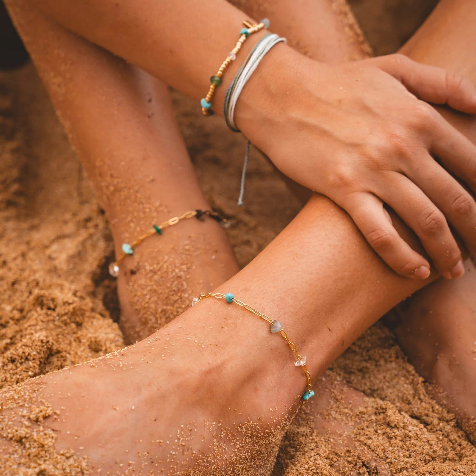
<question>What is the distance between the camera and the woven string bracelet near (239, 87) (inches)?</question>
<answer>17.3</answer>
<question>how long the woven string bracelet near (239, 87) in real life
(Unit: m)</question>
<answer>0.105</answer>
